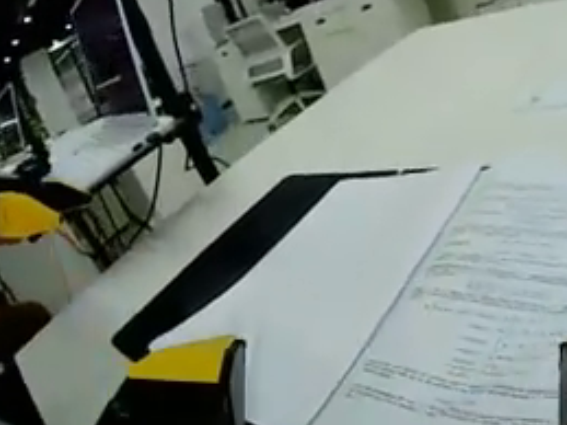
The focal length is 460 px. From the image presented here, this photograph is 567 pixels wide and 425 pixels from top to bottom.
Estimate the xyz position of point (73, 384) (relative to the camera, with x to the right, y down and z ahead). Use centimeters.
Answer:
(-22.6, 18.1, 42.6)

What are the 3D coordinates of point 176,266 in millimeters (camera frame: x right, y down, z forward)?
(-131, 66, 552)

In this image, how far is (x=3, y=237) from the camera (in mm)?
265

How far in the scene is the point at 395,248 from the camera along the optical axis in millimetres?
371

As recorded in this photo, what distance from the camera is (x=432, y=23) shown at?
2921 mm

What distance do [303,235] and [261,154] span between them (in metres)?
0.325

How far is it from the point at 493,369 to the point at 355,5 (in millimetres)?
2803

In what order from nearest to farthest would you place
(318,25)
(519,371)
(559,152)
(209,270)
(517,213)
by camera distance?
(519,371) → (517,213) → (559,152) → (209,270) → (318,25)

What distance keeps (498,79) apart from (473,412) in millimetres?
529

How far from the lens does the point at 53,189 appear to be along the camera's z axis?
36.1 centimetres

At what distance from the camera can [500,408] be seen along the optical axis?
0.664 feet

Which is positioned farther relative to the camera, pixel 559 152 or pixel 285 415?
pixel 559 152

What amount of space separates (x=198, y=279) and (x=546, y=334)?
1.189 ft

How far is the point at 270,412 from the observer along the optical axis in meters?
0.279

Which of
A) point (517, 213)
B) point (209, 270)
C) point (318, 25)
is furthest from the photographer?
point (318, 25)

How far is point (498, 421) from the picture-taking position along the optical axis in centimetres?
19.7

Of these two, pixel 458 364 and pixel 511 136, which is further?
pixel 511 136

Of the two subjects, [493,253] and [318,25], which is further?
[318,25]

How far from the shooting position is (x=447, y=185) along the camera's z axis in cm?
41.4

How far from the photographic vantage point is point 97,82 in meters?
0.793

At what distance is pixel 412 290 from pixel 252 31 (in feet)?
10.722

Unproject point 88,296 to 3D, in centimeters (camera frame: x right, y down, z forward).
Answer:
(-27.2, 12.0, 59.5)

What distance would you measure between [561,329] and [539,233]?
0.095 metres
